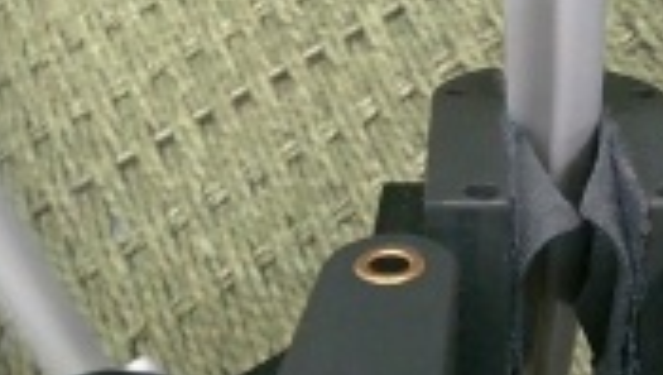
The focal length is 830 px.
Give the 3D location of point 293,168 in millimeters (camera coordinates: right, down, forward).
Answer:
(-9, -5, 230)

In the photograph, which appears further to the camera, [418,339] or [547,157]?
[547,157]

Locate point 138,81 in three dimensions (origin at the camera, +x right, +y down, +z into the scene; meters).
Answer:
(-0.055, -0.031, 0.256)

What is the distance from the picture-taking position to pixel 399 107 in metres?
0.228

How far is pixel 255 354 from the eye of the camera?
0.213m

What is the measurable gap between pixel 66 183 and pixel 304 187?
2.76 inches

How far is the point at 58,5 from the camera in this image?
27.7cm

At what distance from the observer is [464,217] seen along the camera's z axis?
8.2 centimetres

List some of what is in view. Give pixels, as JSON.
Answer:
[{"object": "grey bar", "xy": [555, 5]}]

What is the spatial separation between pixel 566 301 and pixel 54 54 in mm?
212

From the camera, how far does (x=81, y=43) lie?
0.881 feet

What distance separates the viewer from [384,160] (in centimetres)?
22.2

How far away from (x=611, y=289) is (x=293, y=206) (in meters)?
0.144

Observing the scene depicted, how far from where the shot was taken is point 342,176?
0.225 metres

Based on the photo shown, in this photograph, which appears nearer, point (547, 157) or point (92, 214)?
point (547, 157)

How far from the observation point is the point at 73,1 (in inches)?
10.87

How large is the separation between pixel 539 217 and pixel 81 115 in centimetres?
19.3
